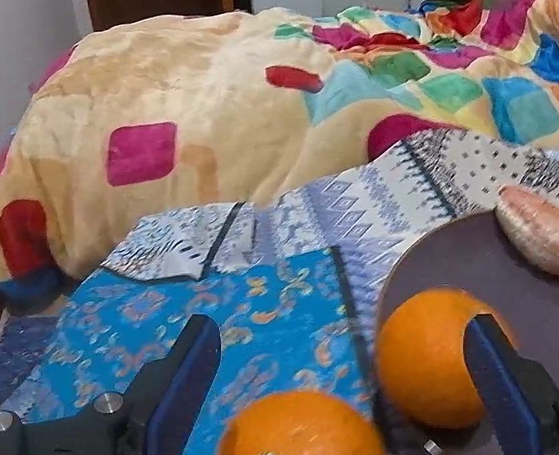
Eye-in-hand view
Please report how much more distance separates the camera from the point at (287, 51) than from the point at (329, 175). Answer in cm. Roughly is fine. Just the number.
24
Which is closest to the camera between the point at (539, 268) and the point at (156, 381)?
point at (156, 381)
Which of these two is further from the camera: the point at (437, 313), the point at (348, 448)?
point at (437, 313)
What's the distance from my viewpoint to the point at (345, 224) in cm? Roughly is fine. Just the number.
38
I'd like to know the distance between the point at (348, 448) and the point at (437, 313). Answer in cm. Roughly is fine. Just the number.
6
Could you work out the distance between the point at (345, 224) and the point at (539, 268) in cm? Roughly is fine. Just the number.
19
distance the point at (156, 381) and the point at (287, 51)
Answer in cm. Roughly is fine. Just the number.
65
